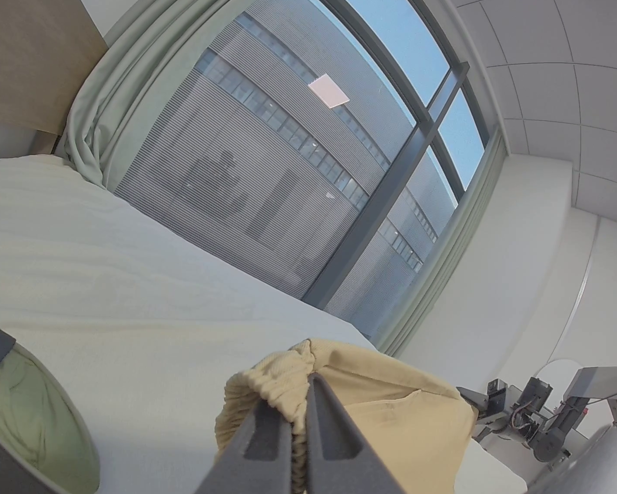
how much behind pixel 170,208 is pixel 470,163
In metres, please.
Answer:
0.947
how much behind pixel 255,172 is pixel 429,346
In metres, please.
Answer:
0.652
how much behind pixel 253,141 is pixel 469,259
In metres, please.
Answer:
0.817
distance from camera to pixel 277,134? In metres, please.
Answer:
1.113
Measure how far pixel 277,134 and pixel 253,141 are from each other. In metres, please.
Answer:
0.139
